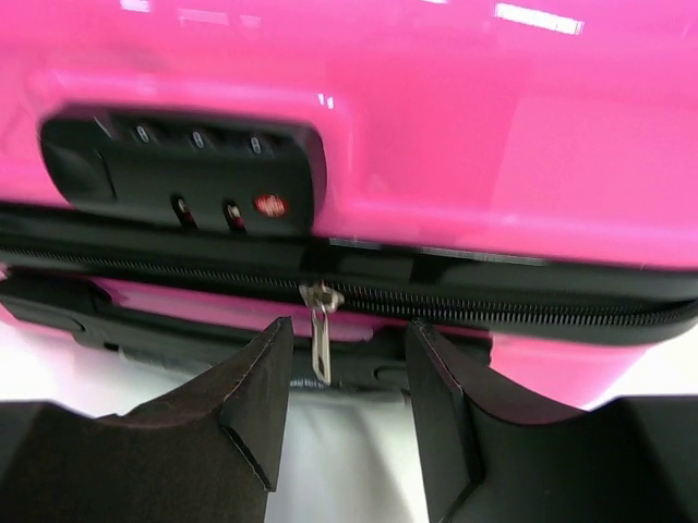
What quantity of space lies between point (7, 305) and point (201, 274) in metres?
0.103

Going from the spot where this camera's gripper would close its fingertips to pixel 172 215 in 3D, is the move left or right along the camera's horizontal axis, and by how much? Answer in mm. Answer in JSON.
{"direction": "left", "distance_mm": 54}

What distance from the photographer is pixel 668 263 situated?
0.136 meters

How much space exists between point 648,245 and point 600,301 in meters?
0.024

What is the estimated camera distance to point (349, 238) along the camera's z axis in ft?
0.465

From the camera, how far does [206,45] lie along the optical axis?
0.112 metres

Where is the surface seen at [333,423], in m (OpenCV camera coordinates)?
(-0.013, 0.087, 0.237)

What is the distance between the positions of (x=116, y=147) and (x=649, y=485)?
134 mm

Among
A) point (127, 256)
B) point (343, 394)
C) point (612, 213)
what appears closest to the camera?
point (612, 213)

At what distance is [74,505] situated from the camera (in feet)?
0.128

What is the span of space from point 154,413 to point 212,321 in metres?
0.115

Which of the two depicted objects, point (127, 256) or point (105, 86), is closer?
point (105, 86)

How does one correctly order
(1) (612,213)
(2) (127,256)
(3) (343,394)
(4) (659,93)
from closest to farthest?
(4) (659,93) < (1) (612,213) < (2) (127,256) < (3) (343,394)

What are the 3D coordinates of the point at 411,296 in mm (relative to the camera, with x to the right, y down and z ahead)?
(19, 11, 151)

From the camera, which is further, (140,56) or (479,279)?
(479,279)

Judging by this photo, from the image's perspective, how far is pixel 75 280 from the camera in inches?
7.19

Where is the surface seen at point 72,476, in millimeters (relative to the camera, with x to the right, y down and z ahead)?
(-26, 19, 39)

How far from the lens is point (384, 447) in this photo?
22.7 centimetres

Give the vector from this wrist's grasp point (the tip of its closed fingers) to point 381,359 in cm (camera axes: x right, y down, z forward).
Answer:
(1.2, 1.4, 1.9)

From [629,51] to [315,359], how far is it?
133 mm

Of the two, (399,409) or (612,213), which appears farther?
(399,409)

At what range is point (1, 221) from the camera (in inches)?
6.24

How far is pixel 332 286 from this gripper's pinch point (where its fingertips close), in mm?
16

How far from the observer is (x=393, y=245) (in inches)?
5.59

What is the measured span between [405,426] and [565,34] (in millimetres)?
199

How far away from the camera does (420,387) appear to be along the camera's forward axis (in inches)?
4.68

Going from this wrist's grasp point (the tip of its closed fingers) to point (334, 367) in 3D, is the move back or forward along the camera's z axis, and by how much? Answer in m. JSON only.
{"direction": "forward", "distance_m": 0.026}
